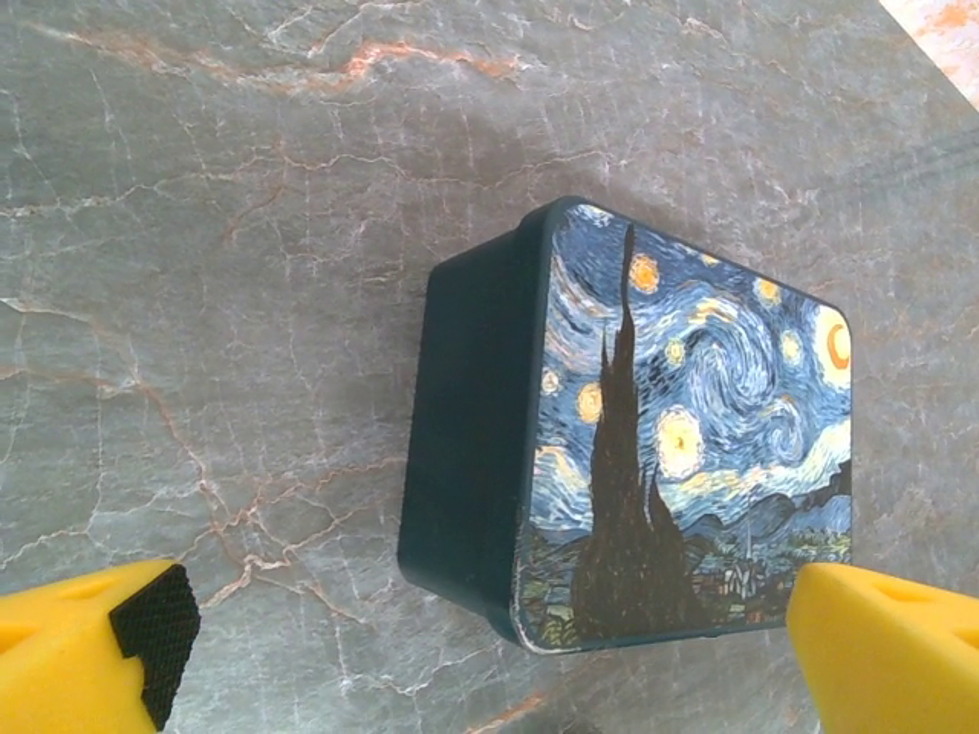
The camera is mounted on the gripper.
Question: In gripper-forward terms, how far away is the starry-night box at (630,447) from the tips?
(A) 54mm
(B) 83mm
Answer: (B) 83mm

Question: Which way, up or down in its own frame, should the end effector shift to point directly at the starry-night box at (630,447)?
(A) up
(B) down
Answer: (B) down

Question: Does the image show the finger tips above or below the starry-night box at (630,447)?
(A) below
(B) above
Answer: (A) below

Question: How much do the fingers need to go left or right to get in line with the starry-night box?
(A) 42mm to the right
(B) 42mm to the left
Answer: (A) 42mm to the right

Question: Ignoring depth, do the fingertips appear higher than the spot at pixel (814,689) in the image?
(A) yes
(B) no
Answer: (A) yes

